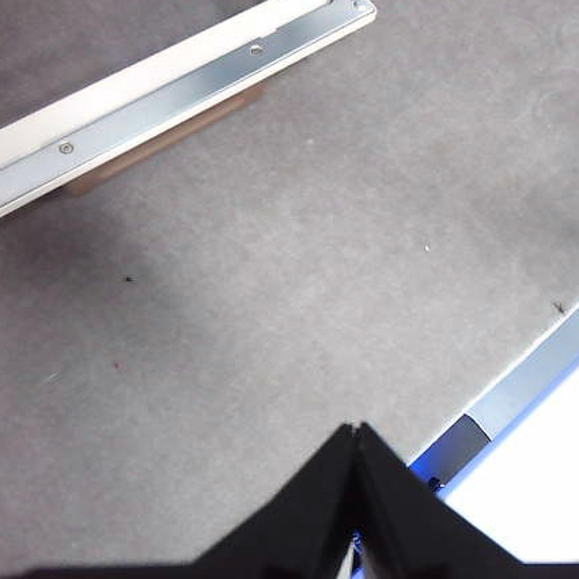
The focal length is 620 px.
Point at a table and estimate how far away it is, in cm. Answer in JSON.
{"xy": [317, 291], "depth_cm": 37.8}
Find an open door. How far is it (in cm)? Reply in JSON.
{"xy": [113, 106], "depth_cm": 32.8}
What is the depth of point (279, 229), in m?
0.382
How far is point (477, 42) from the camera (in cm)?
46.0
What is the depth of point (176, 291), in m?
0.356
